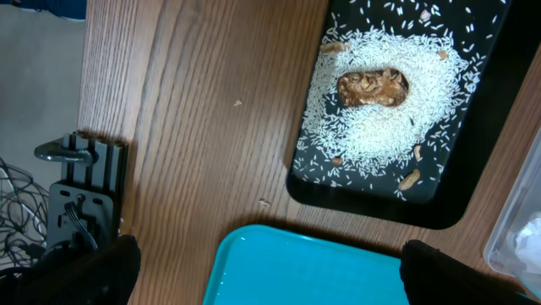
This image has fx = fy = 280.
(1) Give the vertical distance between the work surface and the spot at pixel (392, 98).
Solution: 1.8 cm.
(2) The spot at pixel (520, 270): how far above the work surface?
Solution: 1.7 cm.
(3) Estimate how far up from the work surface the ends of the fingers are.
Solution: 20.8 cm.
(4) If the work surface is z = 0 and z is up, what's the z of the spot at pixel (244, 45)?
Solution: 0.0 cm.
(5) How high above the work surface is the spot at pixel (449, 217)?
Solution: 2.0 cm.
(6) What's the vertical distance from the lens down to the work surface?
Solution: 29.1 cm.
